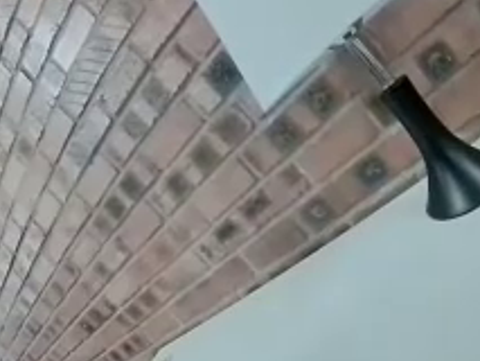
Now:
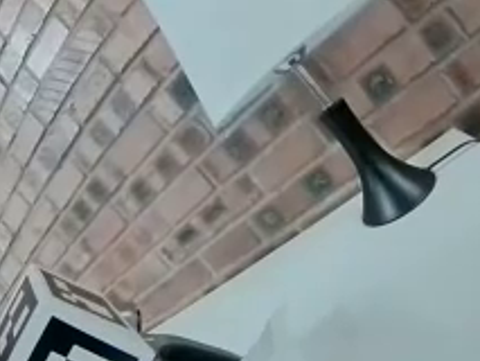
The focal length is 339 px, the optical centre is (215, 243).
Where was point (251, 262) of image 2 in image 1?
[297, 259]
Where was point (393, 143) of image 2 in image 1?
[456, 125]
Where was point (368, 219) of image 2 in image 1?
[435, 212]
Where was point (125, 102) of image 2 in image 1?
[158, 91]
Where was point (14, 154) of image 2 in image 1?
[43, 151]
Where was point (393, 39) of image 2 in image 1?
[449, 13]
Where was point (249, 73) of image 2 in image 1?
[305, 47]
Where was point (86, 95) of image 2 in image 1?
[116, 86]
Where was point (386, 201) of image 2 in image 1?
[455, 191]
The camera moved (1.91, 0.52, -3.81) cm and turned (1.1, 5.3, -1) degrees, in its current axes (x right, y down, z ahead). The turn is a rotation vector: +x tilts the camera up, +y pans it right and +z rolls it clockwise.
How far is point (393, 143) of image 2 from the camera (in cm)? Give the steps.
Same point in image 1: (456, 125)
Lens distortion: too large to triangulate
Estimated depth ~ 43.9 cm
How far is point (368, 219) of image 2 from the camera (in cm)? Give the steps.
Same point in image 1: (435, 212)
Lens distortion: too large to triangulate
Estimated depth ~ 37.5 cm
